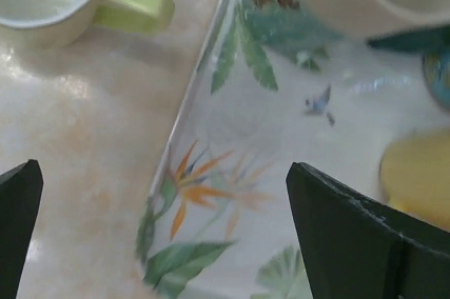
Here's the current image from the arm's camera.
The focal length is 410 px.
1. Sliding the small handle at (138, 6) straight sideways in the image until it meets the yellow-green mug at (447, 177), which direction would it travel: right or left?
right
2. Hauling the small handle at (138, 6) over to the yellow-green mug at (447, 177), which side of the small handle at (138, 6) is the leading side, left or right?
right
3. If this image loads line by line from the top down, which of the small handle at (138, 6) or the yellow-green mug at (447, 177) appears on screen first?
the small handle
